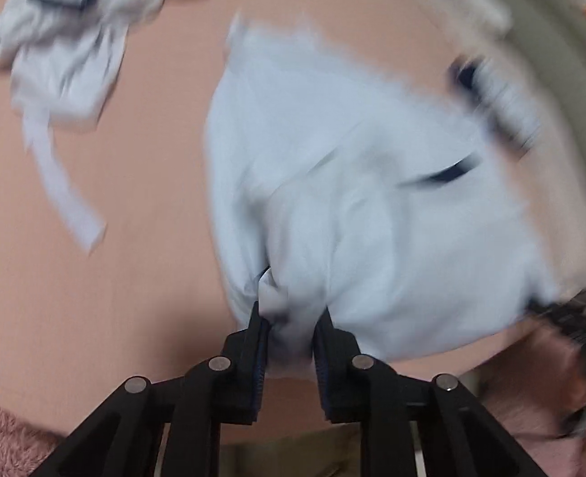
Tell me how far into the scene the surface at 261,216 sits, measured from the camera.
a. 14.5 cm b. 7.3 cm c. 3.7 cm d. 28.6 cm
a. 14.5 cm
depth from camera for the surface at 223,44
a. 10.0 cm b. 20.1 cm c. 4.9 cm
b. 20.1 cm
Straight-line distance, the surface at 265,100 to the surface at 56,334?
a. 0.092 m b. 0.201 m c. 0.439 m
b. 0.201 m
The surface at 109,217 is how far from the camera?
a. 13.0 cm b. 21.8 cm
a. 13.0 cm
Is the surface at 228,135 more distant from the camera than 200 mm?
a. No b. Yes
a. No
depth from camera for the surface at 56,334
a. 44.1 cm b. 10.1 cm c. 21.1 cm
b. 10.1 cm
